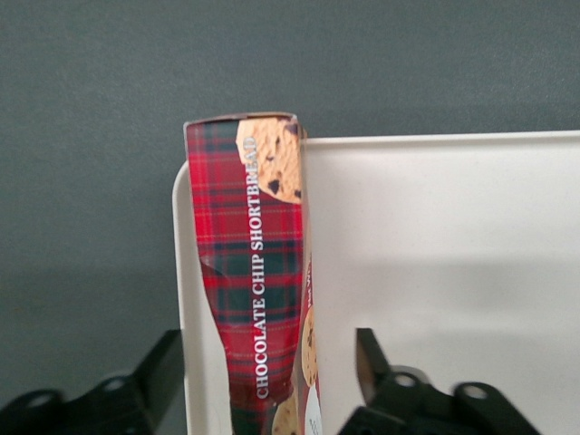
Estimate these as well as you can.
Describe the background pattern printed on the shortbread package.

It has a red and dark green tartan plaid pattern.

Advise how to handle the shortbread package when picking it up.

Grip gently, avoid crushing it

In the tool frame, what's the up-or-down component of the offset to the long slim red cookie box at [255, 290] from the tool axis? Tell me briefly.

3.5 cm up in the tool frame.

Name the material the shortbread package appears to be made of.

Thin cardboard

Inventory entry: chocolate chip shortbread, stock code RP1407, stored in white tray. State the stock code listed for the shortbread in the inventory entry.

The stock code listed for the shortbread is RP1407.

